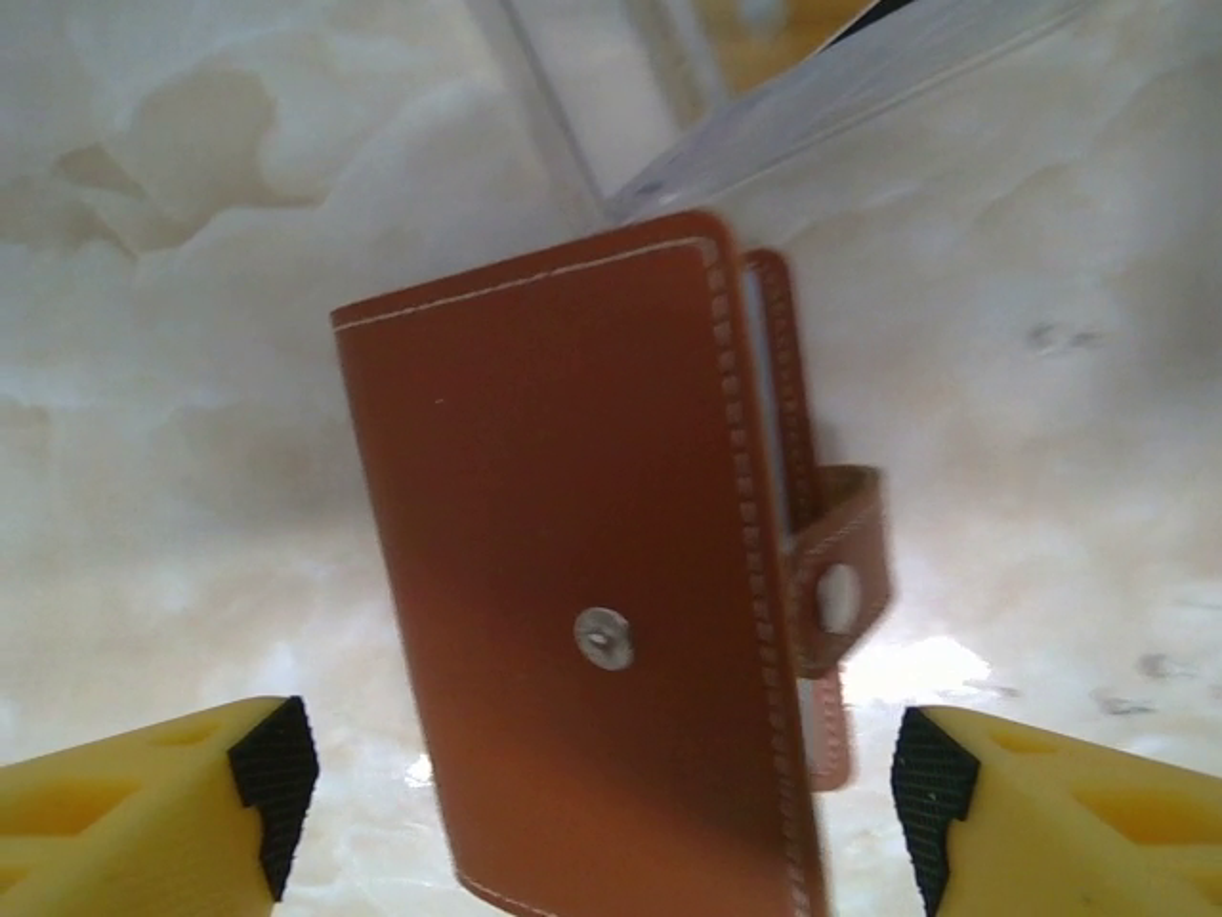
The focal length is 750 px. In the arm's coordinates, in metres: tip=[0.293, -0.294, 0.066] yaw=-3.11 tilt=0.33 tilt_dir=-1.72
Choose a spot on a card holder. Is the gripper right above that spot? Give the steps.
Card holder: pixel (556, 497)
Going straight down, the gripper lands at: (601, 710)
Gap right in the image ≈ -0.006 m
Gap up in the image ≈ 0.028 m
Image right, in the arm's axes = (cos(yaw), sin(yaw)) = (cos(-3.11), sin(-3.11)) = (-1.000, -0.032)
Image up, in the arm's axes = (-sin(yaw), cos(yaw)) = (0.032, -1.000)
Move = gap right × image right + gap up × image up = -0.006 × (-1.000, -0.032) + 0.028 × (0.032, -1.000) = (0.007, -0.028) m
New position = tip + move = (0.293, -0.294) + (0.007, -0.028) = (0.300, -0.322) m
Distance to move = √(0.007² + (-0.028)²) = 0.029 m
Lined up (within 0.02 m)? 0.029 ≥ 0.02, so no
